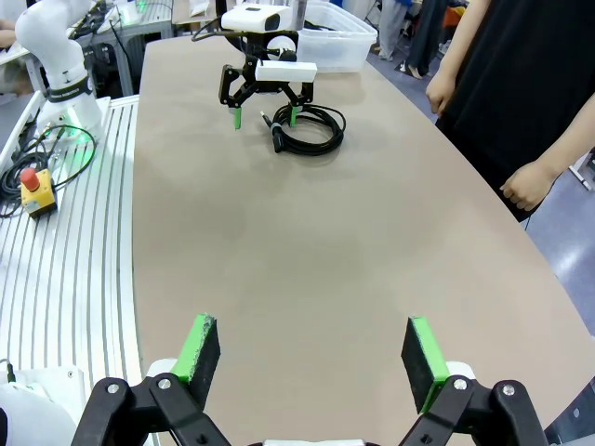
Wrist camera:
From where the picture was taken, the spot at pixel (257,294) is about 37.9 centimeters away.
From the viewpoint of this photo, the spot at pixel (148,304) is 35.4 centimeters away.
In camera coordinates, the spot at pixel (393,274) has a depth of 41.3 centimeters.
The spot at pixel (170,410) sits 7.9 centimeters from the camera.
